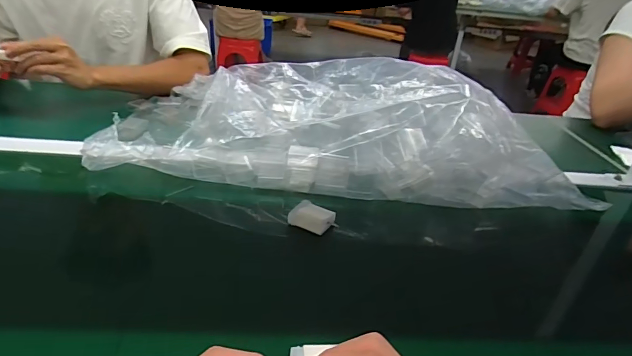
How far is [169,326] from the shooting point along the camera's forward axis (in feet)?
3.334

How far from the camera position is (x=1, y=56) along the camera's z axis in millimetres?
655

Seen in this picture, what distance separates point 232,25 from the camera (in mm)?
2536

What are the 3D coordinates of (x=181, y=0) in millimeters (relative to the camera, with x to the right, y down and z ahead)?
(-279, -368, 845)

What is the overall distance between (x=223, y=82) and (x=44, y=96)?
46.4 centimetres

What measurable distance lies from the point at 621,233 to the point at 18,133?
1199 mm

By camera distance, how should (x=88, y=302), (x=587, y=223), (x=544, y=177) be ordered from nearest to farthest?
1. (x=544, y=177)
2. (x=587, y=223)
3. (x=88, y=302)

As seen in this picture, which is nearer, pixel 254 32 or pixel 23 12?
pixel 23 12

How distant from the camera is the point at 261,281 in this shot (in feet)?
3.483

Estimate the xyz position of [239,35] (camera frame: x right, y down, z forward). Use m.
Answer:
(-0.490, -0.906, 2.592)

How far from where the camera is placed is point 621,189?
68.0 centimetres

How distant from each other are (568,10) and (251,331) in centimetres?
253.9

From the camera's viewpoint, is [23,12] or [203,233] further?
[203,233]

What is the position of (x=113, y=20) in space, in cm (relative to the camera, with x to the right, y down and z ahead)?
(-41.9, -32.6, 84.0)

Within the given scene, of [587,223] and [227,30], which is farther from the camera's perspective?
[227,30]

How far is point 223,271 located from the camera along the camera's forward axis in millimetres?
1059

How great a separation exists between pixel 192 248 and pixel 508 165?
0.791 m

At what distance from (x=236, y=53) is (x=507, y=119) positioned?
2.232 metres

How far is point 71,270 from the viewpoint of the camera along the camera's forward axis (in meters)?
0.997

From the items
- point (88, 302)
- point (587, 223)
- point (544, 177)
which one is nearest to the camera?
point (544, 177)

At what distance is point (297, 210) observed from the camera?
0.508 meters

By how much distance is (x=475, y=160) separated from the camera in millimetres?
575

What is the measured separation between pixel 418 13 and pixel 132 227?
2194 millimetres
